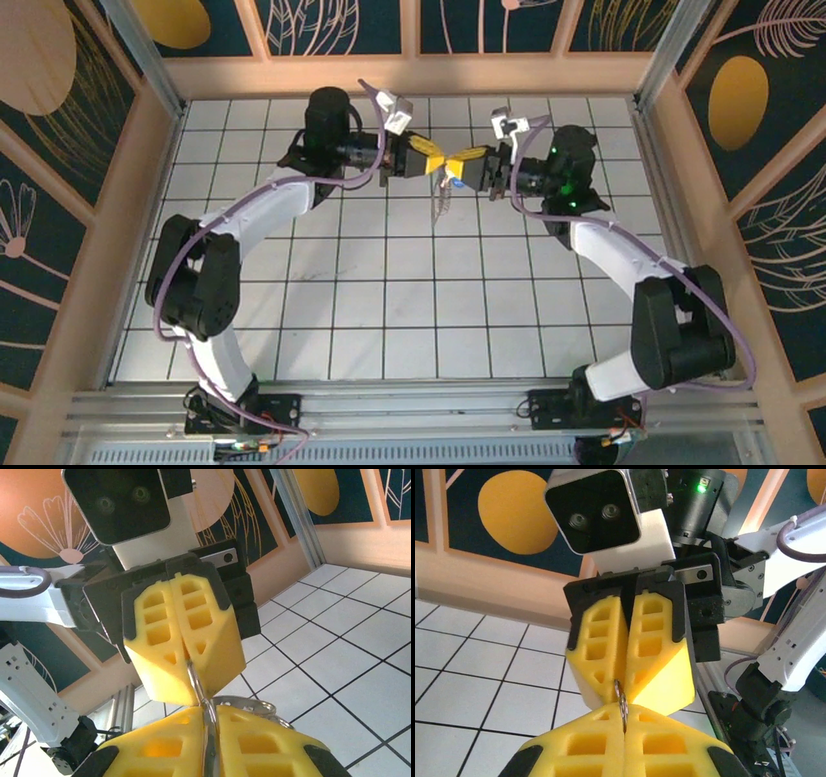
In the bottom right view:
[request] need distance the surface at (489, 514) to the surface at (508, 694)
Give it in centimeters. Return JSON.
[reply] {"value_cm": 40.0}
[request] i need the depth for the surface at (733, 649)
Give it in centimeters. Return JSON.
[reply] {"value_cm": 80.3}
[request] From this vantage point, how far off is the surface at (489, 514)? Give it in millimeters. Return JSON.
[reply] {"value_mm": 578}
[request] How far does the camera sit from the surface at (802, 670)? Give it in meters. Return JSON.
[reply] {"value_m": 0.403}
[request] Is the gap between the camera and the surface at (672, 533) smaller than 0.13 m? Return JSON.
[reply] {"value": false}
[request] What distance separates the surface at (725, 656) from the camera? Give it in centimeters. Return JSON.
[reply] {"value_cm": 76.0}
